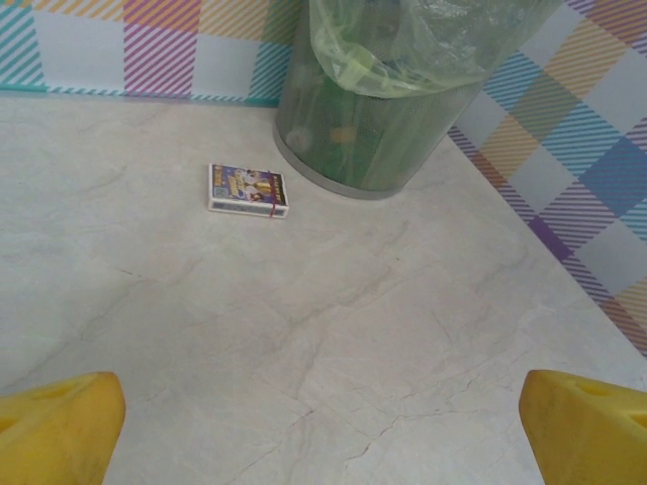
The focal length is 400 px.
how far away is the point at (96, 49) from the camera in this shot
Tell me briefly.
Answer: It's roughly 46.9 cm from the lens.
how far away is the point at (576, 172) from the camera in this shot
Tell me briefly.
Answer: It's roughly 64.8 cm from the lens.
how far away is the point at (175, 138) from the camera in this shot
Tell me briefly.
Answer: It's roughly 48.1 cm from the lens.
